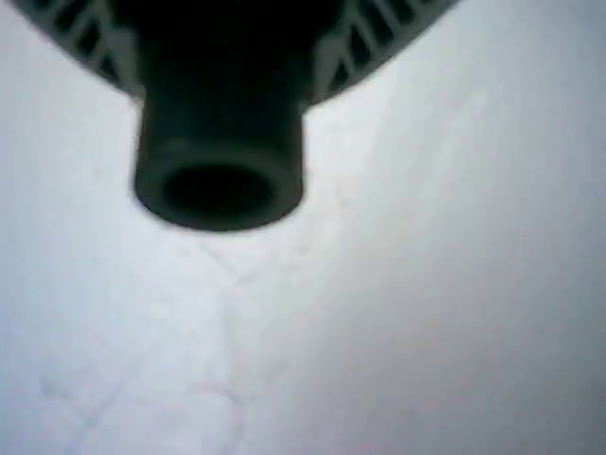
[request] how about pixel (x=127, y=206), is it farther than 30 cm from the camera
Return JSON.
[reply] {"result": false}
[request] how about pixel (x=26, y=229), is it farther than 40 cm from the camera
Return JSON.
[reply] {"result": false}
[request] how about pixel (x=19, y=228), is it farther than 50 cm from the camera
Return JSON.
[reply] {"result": false}
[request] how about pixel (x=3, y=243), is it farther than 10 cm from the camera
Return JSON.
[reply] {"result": true}
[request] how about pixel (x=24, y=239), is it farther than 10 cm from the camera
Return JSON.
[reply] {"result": true}
